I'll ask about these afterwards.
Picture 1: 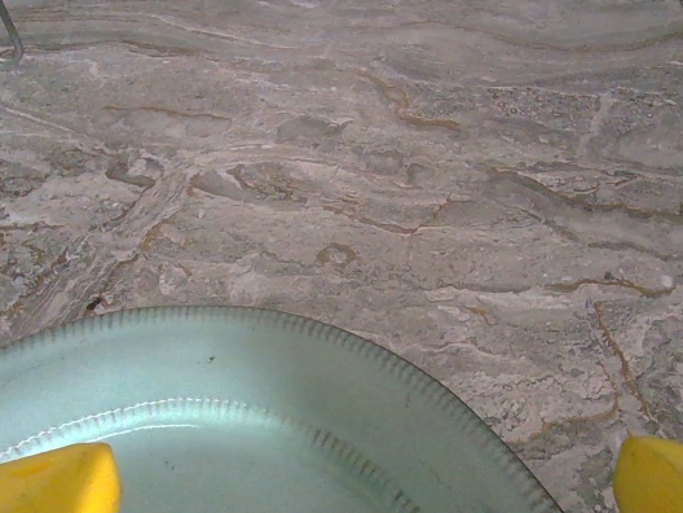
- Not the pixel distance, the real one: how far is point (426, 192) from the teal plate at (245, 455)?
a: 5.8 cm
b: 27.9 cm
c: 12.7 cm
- c
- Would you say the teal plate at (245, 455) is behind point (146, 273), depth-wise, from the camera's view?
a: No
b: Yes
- a
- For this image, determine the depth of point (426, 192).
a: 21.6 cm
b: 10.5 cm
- a
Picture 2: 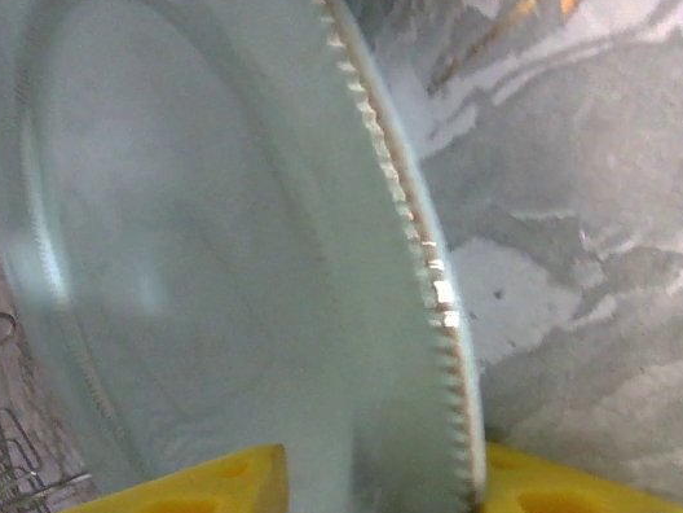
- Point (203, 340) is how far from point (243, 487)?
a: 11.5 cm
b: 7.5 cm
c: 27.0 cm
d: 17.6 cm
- b
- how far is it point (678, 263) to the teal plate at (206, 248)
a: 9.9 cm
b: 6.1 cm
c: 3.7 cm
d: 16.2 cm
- a
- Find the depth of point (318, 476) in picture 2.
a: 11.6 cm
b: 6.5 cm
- a
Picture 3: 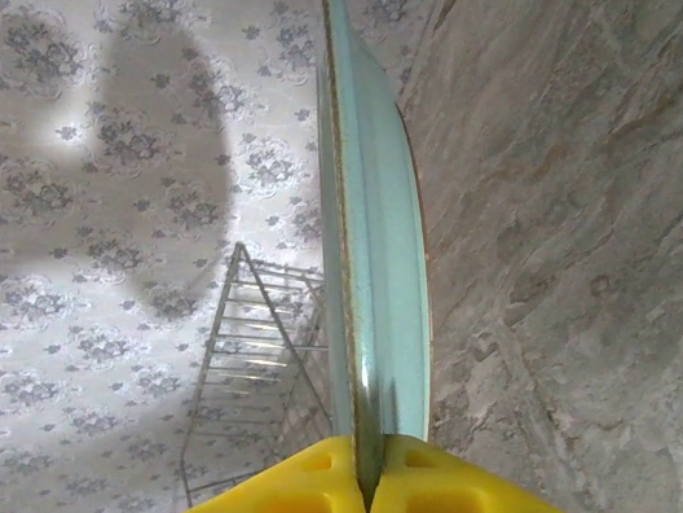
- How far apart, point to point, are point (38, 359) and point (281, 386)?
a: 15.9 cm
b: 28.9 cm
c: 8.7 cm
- b
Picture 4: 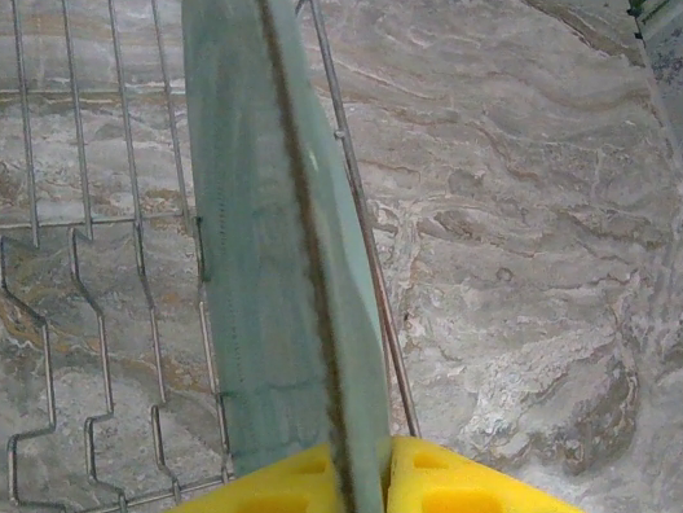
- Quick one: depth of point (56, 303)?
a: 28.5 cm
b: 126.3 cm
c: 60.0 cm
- a
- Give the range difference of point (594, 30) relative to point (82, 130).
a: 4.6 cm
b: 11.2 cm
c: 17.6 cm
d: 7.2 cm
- c
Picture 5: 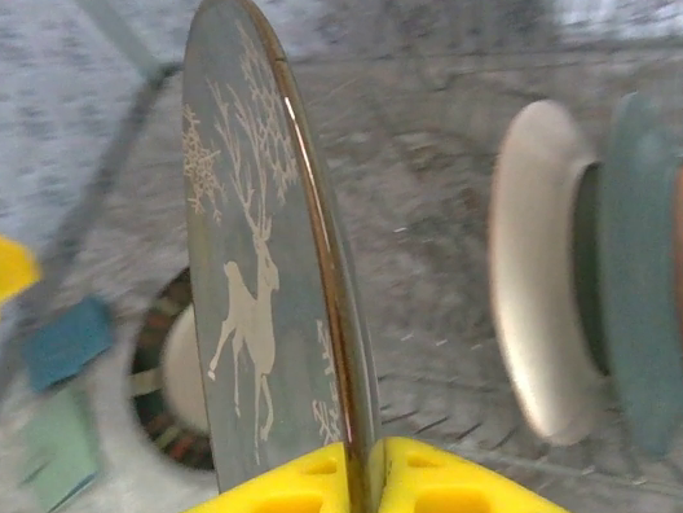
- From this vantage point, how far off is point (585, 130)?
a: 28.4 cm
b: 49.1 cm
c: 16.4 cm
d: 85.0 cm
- b
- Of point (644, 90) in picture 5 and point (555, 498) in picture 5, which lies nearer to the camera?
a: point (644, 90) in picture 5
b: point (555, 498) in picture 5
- b
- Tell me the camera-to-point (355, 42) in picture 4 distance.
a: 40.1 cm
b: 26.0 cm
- a
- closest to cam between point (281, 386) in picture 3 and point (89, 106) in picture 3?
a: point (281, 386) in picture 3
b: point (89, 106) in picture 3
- b
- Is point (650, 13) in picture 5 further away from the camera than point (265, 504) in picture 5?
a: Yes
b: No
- a
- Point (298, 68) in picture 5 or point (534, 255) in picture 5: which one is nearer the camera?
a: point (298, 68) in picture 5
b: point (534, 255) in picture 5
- b
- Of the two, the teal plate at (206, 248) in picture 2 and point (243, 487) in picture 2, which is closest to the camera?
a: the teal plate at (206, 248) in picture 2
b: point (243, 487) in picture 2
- b
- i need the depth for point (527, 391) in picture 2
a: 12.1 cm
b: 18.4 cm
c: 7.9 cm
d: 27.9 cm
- c
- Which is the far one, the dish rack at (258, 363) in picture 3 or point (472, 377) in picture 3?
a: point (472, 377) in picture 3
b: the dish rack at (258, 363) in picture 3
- b
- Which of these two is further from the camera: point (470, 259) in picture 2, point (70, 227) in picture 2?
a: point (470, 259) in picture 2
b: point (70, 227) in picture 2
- b
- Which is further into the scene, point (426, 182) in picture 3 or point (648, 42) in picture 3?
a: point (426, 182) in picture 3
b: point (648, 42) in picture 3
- a
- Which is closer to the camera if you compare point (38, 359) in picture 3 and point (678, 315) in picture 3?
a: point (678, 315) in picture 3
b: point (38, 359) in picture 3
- a
